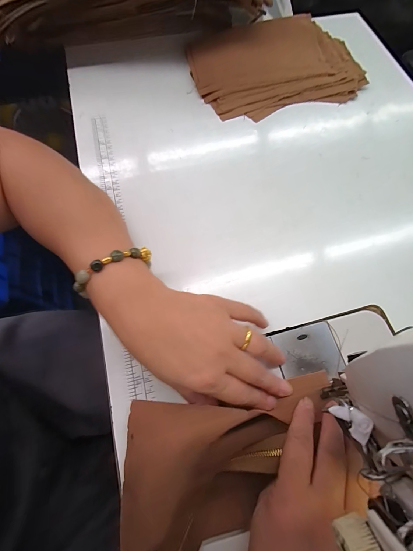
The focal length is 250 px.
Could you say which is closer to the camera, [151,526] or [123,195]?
[151,526]

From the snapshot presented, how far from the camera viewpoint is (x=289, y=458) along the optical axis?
18.8 centimetres

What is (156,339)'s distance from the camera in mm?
198

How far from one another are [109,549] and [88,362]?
24.4cm

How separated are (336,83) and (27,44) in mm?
469

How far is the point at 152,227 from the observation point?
20.60 inches

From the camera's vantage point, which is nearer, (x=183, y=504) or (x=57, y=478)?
(x=183, y=504)

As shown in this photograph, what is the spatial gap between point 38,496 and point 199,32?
73.8 centimetres

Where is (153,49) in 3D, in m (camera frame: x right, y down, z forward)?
(-0.097, -0.411, 0.459)

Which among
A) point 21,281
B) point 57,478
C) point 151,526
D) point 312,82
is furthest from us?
point 21,281

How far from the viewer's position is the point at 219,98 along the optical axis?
0.376m

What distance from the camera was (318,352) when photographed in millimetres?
258

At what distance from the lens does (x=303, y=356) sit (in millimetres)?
256

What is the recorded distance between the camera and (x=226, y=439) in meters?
0.227

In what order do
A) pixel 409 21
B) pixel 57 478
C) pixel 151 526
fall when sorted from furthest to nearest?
pixel 409 21
pixel 57 478
pixel 151 526

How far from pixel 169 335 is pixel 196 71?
40.9 cm

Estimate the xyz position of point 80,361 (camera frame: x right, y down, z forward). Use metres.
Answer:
(-0.153, 0.103, 0.305)

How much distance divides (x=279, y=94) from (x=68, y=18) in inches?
12.55

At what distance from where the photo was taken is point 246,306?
0.763ft

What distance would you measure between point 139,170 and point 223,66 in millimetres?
201

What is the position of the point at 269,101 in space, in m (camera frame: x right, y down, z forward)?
(0.095, -0.261, 0.379)

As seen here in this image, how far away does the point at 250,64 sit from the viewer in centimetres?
37.5

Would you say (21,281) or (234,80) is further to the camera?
(21,281)
